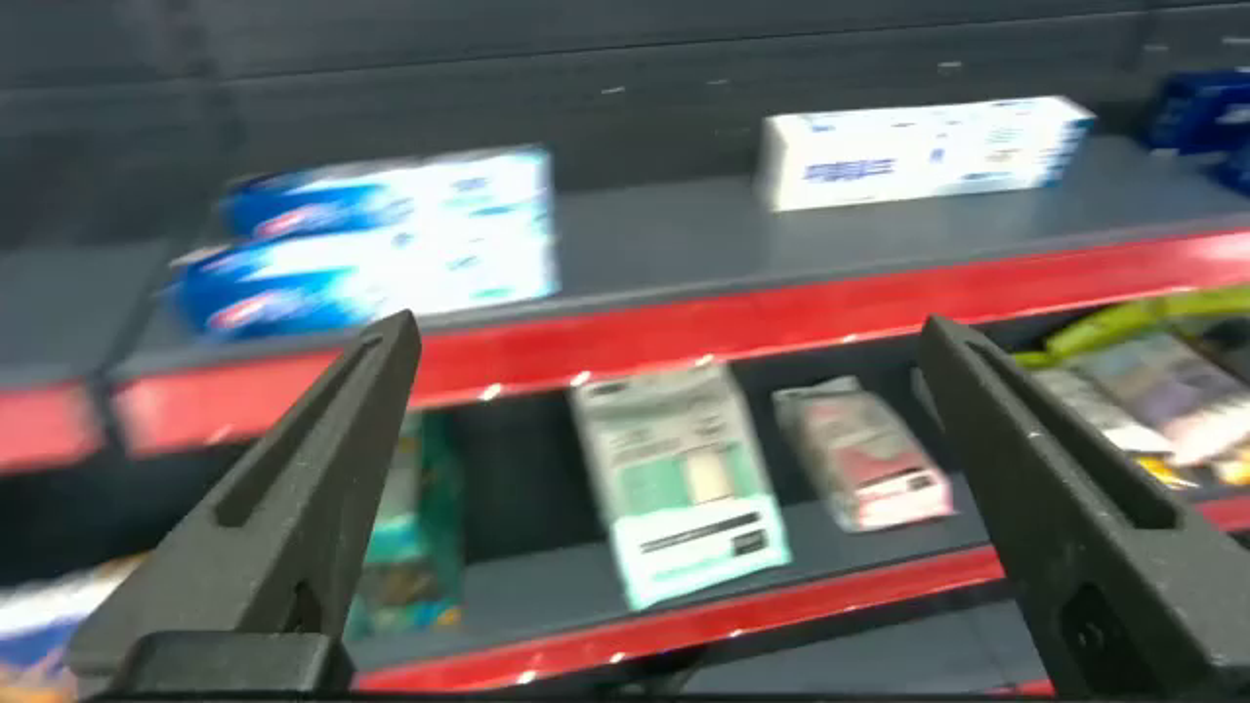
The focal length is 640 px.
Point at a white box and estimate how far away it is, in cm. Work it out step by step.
Location: (928, 151)
Opposite edges: (759, 165), (1086, 135)
Size in the image = sqrt((1086 - 759)^2 + (165 - 135)^2) = 328 px
Actual size ≈ 21.7 cm
Distance from the camera = focal length * actual size / size in the image = 640 * 21.7 / 328 = 42.3 cm
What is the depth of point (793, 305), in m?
0.38
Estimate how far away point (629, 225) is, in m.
0.43
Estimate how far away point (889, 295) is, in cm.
38.9
